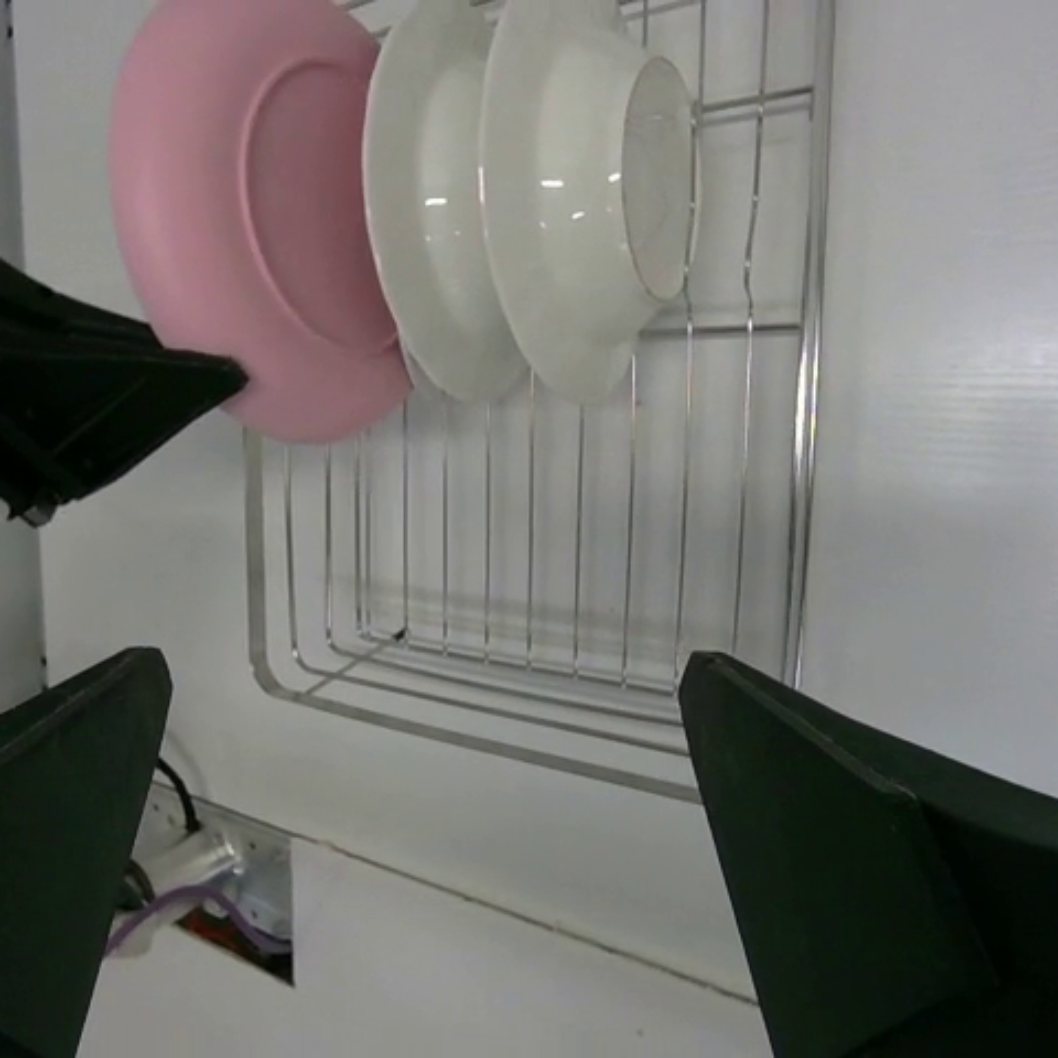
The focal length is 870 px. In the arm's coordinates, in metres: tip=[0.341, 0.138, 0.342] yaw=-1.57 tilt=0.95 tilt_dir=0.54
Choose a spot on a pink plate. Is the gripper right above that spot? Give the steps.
Pink plate: pixel (252, 245)
Going straight down, the gripper lands at: (831, 533)
Error right in the picture ≈ -0.163 m
Error up in the picture ≈ 0.118 m
Picture right, in the arm's axes = (cos(yaw), sin(yaw)) = (cos(-1.57), sin(-1.57)) = (0.001, -1.000)
Picture up, in the arm's axes = (-sin(yaw), cos(yaw)) = (1.000, 0.001)
Move = error right × picture right + error up × picture up = -0.163 × (0.001, -1.000) + 0.118 × (1.000, 0.001) = (0.118, 0.163) m
New position = tip + move = (0.341, 0.138) + (0.118, 0.163) = (0.459, 0.301) m
Distance to move = √(0.118² + 0.163²) = 0.201 m
Lined up (within 0.02 m)? 0.201 ≥ 0.02, so no
